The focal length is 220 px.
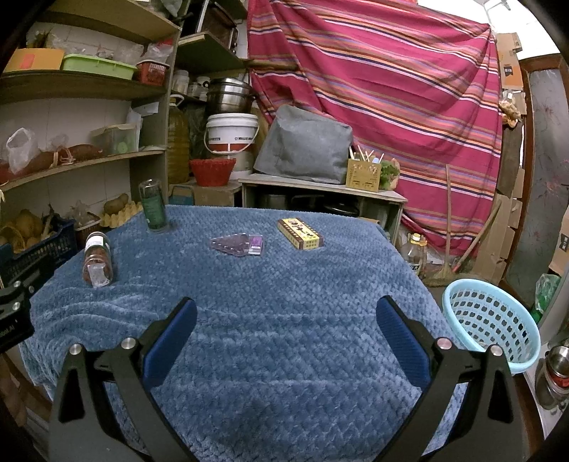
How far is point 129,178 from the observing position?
0.886 m

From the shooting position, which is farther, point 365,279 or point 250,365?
point 365,279

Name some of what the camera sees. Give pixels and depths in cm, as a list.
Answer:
- desk [285,355]: 20.0 cm

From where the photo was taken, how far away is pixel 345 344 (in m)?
0.216

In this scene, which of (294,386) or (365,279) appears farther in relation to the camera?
(365,279)

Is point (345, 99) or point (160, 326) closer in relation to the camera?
point (160, 326)

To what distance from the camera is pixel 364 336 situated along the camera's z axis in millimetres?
226

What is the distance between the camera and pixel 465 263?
1.248m

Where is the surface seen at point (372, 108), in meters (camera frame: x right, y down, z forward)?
(0.507, -0.728, 1.053)

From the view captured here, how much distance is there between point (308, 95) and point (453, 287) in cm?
120.3

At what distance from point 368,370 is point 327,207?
0.853 m

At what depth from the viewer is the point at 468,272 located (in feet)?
4.167

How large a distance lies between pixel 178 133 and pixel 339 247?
38.80 inches

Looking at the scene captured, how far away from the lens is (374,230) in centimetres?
54.6

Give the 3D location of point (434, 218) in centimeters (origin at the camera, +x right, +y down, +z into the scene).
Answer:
(99.9, -10.2, 122.7)

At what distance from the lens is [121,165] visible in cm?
81.0

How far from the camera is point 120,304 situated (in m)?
0.230

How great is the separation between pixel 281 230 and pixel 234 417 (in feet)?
1.363
